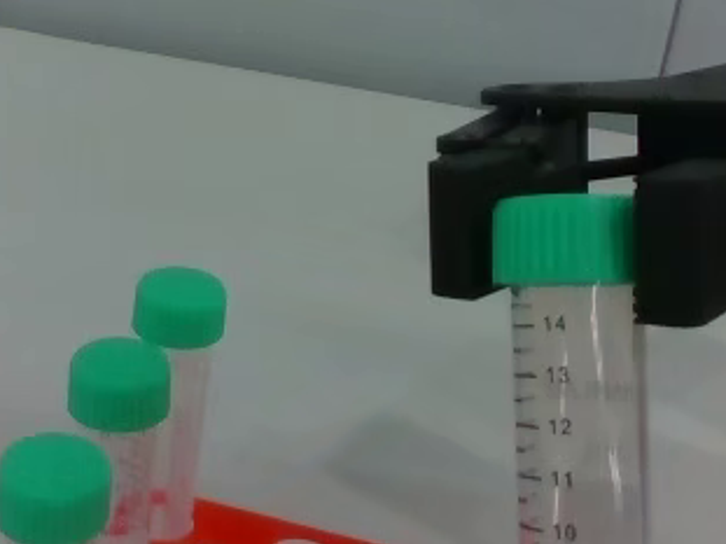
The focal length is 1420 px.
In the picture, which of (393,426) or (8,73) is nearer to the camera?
(393,426)

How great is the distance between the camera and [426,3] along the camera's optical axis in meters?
0.792

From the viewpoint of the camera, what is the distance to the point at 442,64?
2.646 ft

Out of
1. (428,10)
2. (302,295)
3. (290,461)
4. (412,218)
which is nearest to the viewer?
(290,461)

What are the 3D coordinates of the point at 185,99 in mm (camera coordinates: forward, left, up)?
(738, 93, 91)

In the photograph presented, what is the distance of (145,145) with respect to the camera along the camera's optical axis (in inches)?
26.67

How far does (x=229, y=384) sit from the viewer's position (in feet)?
1.655

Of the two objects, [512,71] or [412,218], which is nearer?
[412,218]

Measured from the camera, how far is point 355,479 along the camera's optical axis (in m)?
0.466

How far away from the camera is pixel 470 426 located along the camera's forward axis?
505mm

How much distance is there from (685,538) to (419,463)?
0.282 feet

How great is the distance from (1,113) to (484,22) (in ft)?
0.904

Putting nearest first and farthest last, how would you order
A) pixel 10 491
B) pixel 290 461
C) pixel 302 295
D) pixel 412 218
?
1. pixel 10 491
2. pixel 290 461
3. pixel 302 295
4. pixel 412 218

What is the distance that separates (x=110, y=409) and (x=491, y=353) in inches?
11.38

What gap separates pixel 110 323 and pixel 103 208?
0.319 ft

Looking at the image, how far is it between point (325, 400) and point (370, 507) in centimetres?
6.0

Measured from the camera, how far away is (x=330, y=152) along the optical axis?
703mm

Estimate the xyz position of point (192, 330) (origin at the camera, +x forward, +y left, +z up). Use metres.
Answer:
(0.314, 0.038, -0.013)

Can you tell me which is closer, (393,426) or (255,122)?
(393,426)

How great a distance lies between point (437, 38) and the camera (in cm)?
80.0

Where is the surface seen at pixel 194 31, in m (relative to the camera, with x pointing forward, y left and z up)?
(0.811, 0.097, 0.139)

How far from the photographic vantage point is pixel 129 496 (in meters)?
0.293
